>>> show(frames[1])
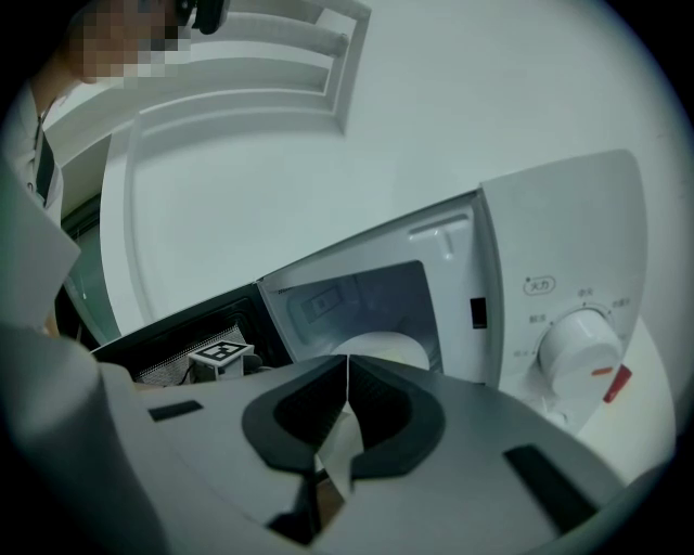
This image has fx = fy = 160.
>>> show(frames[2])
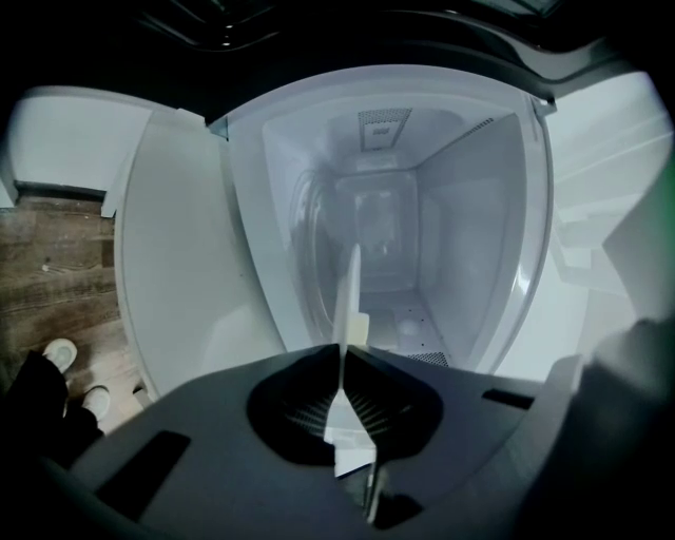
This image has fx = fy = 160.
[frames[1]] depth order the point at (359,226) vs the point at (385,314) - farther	The point at (359,226)
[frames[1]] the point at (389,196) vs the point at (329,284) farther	The point at (389,196)
